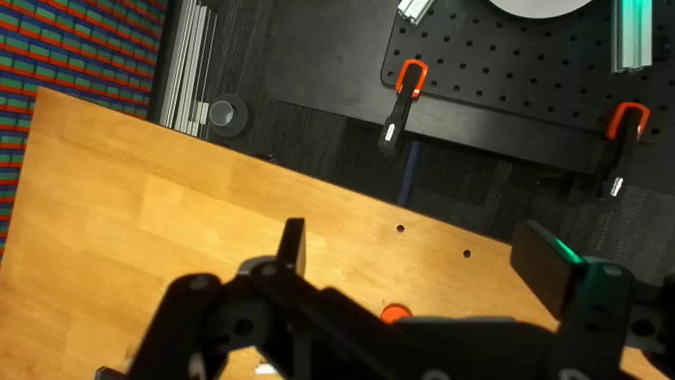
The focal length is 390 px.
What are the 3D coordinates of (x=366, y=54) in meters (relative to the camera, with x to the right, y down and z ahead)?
(0.033, -0.167, 0.471)

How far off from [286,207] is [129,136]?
0.25 metres

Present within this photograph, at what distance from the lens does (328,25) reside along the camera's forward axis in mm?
481

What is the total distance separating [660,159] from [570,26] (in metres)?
0.17

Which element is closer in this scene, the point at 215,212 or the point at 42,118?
the point at 215,212

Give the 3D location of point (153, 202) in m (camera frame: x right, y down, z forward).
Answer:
(-0.260, 0.015, 0.540)

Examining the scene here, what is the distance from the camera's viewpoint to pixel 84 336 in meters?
0.58

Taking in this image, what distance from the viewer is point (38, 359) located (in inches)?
23.62

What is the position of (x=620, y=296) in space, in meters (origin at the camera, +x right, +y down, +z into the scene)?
(0.071, 0.026, 0.097)

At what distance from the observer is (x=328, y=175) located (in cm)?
136.2

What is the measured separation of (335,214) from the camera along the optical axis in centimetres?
48.0

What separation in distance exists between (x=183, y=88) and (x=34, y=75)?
53.1cm

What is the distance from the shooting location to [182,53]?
4.453 ft

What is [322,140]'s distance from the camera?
135.8cm

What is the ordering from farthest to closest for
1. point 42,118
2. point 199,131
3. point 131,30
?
point 199,131
point 131,30
point 42,118

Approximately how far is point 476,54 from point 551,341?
16.40 inches

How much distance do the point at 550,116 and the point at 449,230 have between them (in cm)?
16.5

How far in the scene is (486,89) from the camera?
17.12 inches

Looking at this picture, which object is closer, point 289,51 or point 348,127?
point 289,51

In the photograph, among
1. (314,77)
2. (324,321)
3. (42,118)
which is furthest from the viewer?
(42,118)

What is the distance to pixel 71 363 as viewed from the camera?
58.5 centimetres

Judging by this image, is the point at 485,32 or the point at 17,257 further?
the point at 17,257

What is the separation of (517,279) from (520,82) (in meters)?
0.22
